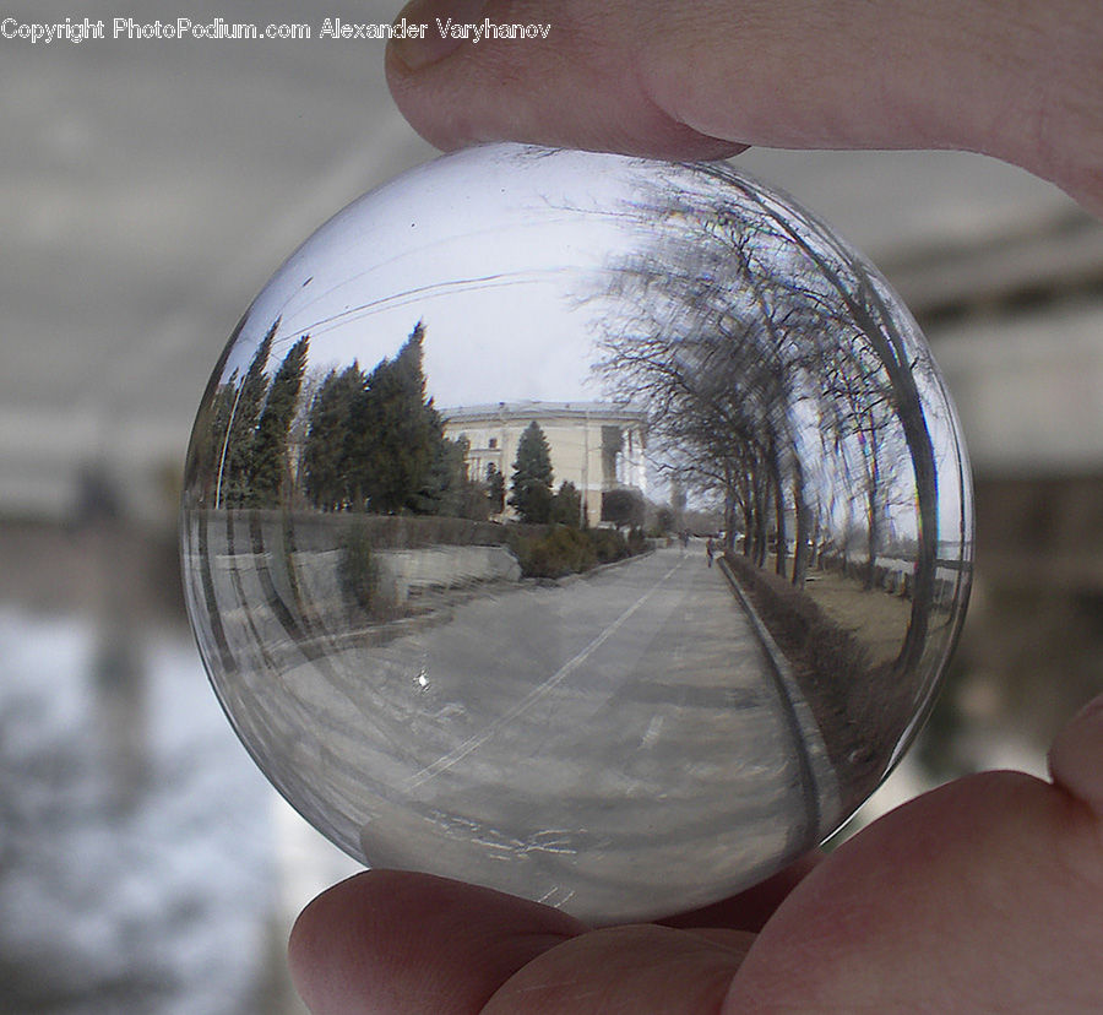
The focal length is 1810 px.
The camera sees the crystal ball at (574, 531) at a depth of 13.2 centimeters.
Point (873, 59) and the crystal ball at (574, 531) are 3.9 centimeters apart.
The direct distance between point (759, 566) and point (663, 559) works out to 0.7 centimeters.
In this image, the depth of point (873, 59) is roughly 12.0 centimeters.
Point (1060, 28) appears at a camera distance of 11.3 centimeters.
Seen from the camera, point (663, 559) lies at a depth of 13.1 centimeters.
